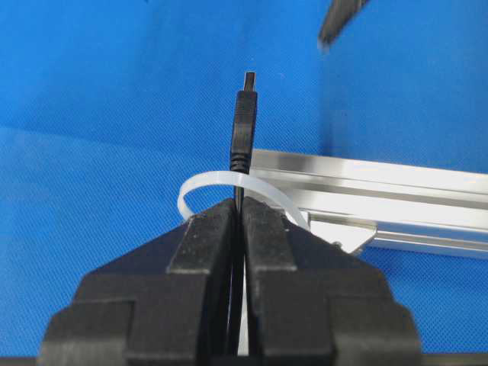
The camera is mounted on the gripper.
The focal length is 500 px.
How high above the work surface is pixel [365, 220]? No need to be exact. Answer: approximately 1 inch
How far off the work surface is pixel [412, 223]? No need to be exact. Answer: approximately 1 inch
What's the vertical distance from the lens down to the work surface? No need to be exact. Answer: approximately 8 inches
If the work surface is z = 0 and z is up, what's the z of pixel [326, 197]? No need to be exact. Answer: approximately 1 inch
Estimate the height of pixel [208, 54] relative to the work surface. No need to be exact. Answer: approximately 0 inches
